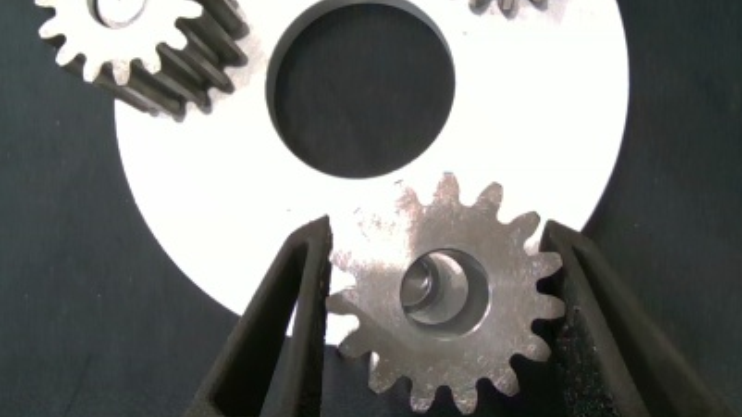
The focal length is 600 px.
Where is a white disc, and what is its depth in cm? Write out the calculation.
Position in the image: (226, 191)
Edges: (117, 119), (624, 119)
Span in pixels = 624 - 117 = 507 px
True span: about 13.5 cm
Depth = focal length * true span / span in pixels = 600 * 13.5 / 507 = 16.0 cm
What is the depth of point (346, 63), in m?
0.167
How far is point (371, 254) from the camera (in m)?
0.103
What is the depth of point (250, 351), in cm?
8.8
